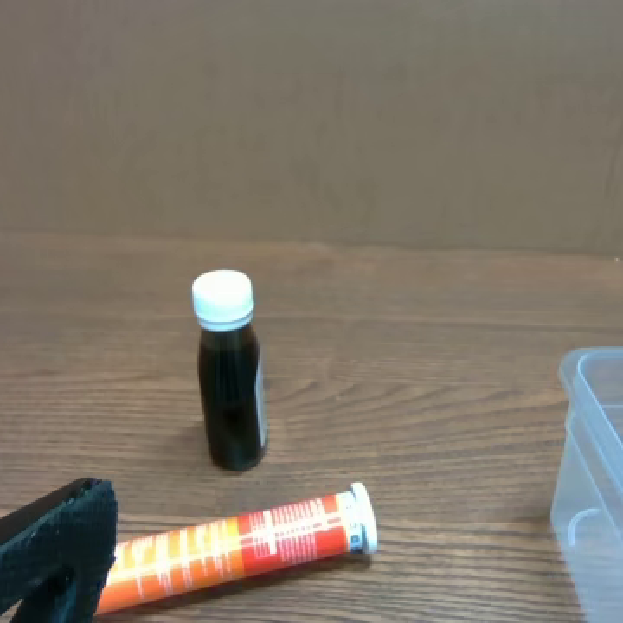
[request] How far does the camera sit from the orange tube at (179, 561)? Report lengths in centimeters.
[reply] 24.6 cm
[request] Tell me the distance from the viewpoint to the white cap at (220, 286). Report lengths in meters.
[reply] 0.285 m
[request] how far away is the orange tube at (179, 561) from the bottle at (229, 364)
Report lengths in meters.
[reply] 0.095 m
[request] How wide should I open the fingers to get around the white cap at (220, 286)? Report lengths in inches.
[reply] 1.1 in
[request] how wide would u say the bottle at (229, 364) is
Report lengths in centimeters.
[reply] 3.2 cm
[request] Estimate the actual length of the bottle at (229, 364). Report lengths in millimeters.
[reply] 116 mm
